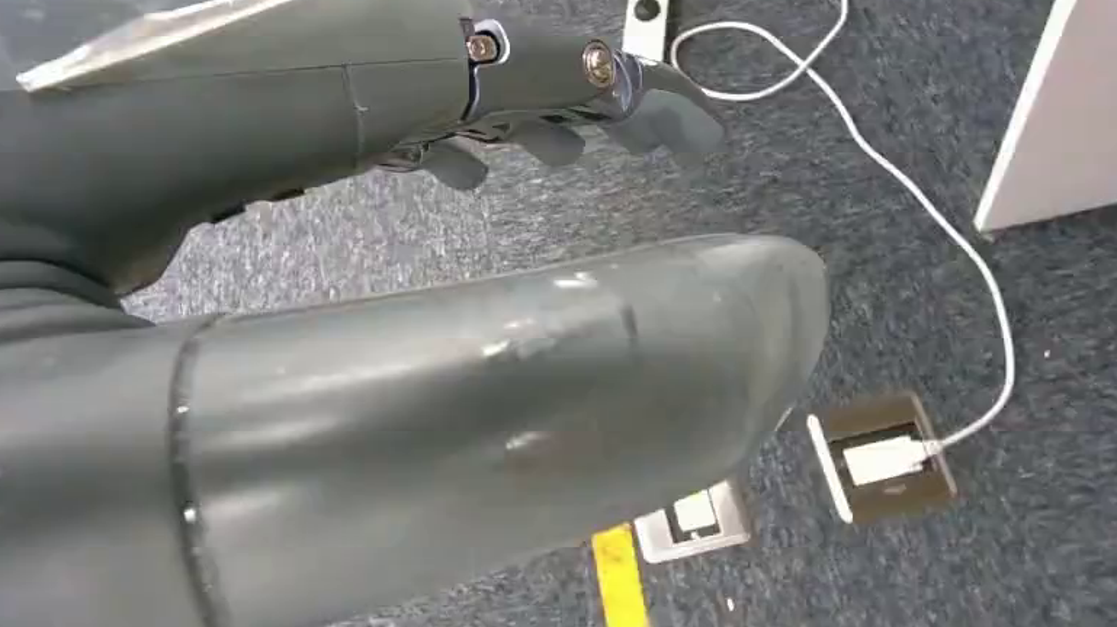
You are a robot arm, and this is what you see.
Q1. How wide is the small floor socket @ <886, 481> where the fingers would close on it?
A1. 10.7 cm.

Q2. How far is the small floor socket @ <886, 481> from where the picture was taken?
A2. 65.5 cm.

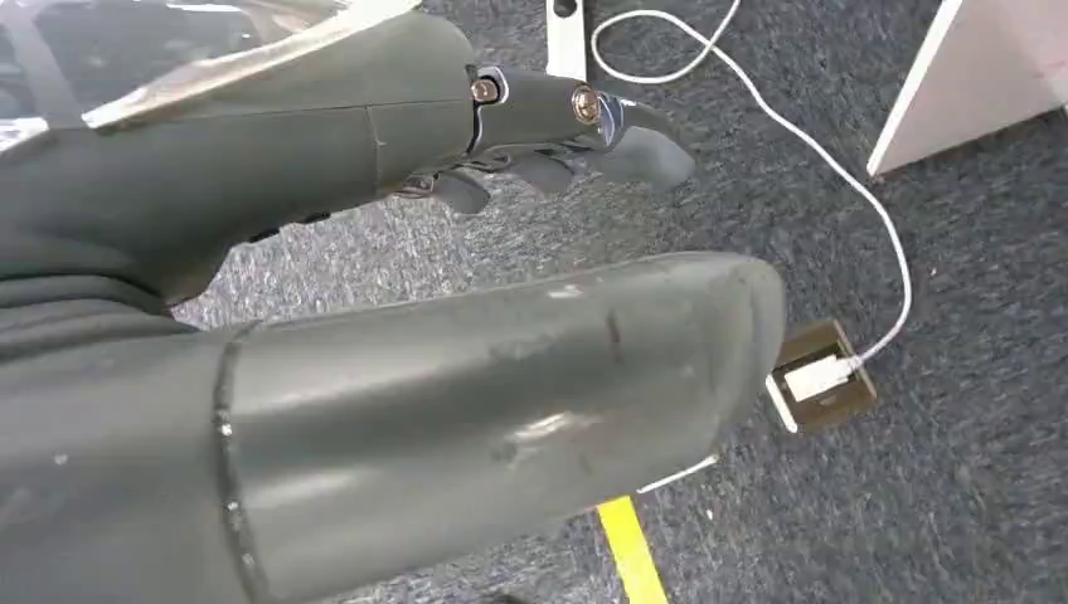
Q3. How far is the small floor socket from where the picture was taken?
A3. 69.1 cm.

